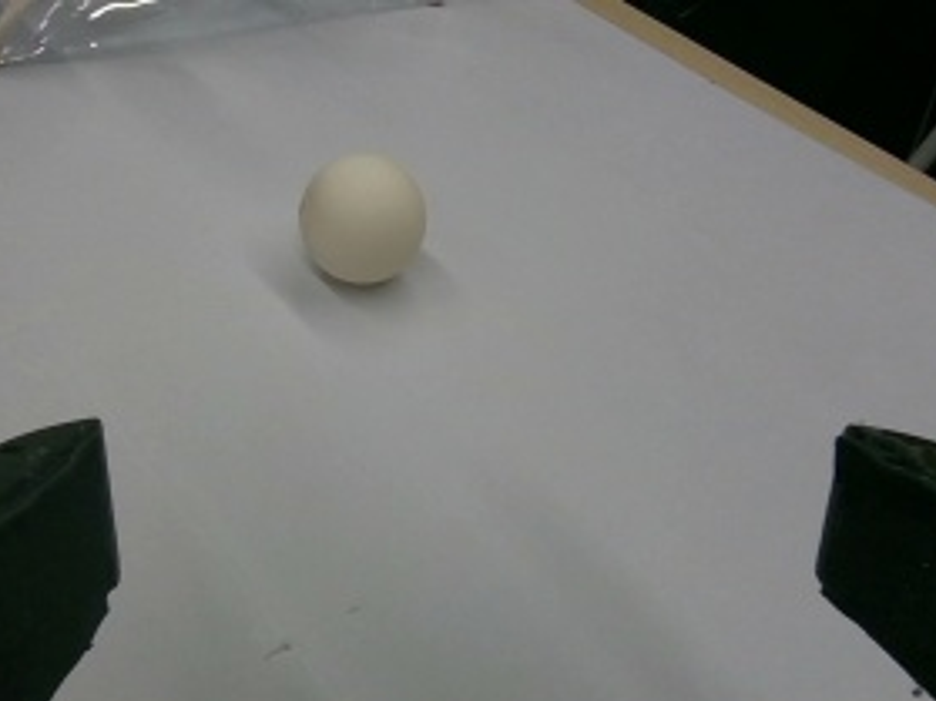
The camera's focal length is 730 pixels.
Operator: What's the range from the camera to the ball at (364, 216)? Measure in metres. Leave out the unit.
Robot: 0.21
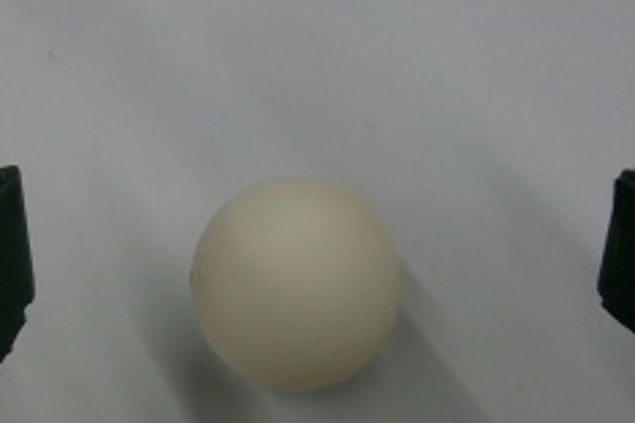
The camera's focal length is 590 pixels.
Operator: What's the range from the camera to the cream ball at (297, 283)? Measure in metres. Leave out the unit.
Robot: 0.09
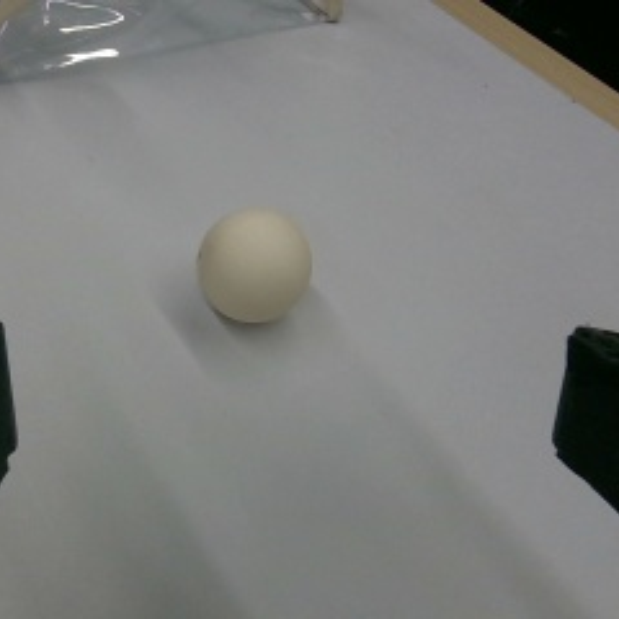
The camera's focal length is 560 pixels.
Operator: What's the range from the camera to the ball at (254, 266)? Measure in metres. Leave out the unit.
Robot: 0.18
